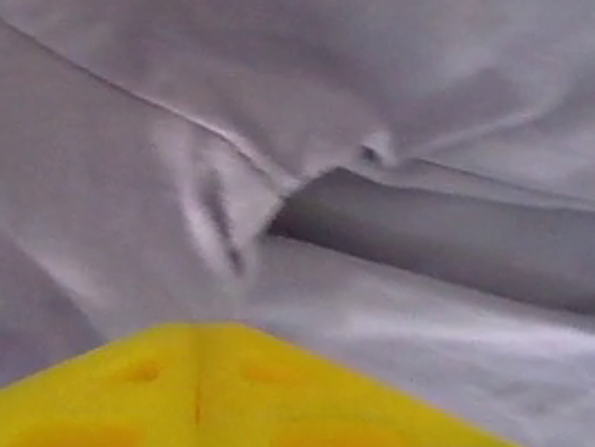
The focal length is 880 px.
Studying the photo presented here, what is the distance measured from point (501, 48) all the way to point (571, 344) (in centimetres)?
6.9

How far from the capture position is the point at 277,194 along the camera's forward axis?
0.15m

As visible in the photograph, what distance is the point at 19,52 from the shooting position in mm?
125

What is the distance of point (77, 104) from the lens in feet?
0.43

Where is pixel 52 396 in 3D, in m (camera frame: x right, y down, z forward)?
(-0.021, 0.015, 0.076)

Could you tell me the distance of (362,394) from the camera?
0.262 ft

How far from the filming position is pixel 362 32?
0.471 ft

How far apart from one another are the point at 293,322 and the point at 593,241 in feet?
0.21

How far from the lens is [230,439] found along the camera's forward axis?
0.237 feet

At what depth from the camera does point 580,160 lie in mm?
171

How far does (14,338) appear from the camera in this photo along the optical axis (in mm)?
146

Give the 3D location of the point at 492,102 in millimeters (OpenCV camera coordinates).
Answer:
(34, -22, 159)

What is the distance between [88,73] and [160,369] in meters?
0.06

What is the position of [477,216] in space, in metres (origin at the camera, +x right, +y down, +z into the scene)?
(0.033, -0.002, 0.169)

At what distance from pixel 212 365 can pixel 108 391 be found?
0.033 feet

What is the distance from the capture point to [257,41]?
0.451ft

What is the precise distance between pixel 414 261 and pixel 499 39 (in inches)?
1.71

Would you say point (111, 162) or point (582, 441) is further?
point (582, 441)
